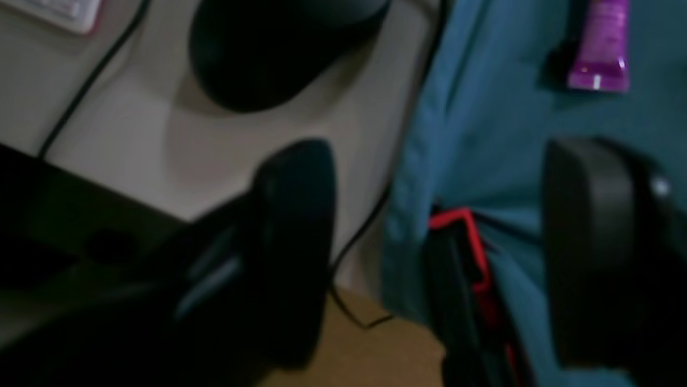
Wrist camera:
deeper object, the spot at pixel (404, 7) vs the spot at pixel (628, 106): The spot at pixel (404, 7)
deeper object, the spot at pixel (206, 119) vs the spot at pixel (436, 293): The spot at pixel (206, 119)
deeper object, the spot at pixel (457, 29) vs the spot at pixel (304, 112): The spot at pixel (304, 112)
distance between the spot at pixel (470, 48) and the spot at pixel (628, 106): 7.4 centimeters
viewer distance to the spot at pixel (470, 48): 23.7 centimeters
3D dist the spot at pixel (457, 29) to the spot at pixel (404, 7): 4.5 centimeters
